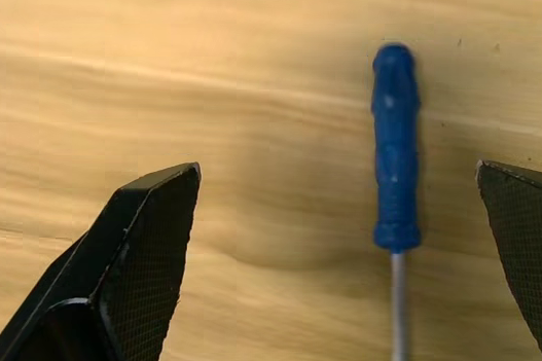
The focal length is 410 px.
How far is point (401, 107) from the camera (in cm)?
16.5
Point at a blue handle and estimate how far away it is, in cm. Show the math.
Location: (395, 102)
Opposite edges: (395, 44), (395, 252)
Apparent size = 252 - 44 = 208 px
Physical size: about 8.8 cm
Distance = focal length * physical size / apparent size = 410 * 8.8 / 208 = 17.3 cm
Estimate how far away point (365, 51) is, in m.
0.195
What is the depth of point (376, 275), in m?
0.152
